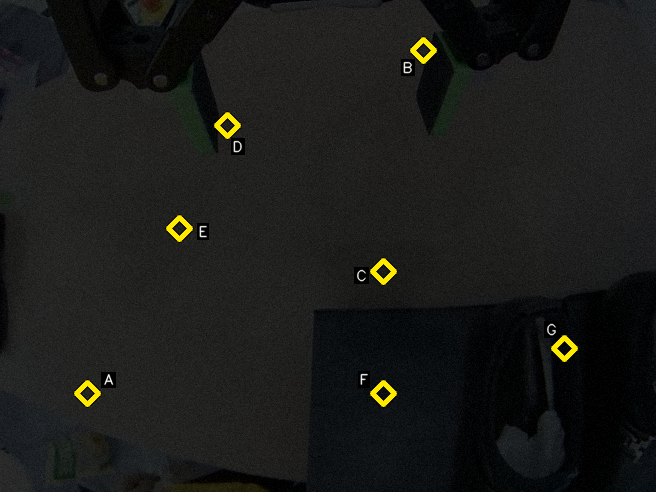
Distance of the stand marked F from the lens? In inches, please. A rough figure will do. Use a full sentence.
The camera depth at the stand marked F is 11 inches.
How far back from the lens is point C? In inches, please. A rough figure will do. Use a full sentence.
The range from the camera to point C is 15 inches.
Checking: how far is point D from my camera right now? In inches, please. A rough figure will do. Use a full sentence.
The distance between the lens and point D is 17 inches.
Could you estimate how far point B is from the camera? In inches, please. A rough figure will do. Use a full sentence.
Looking through the camera, point B is about 15 inches away.
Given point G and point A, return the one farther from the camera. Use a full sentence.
Of point G and point A, the one farther from the camera is point A.
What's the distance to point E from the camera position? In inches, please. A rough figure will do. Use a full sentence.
The camera depth at point E is 17 inches.
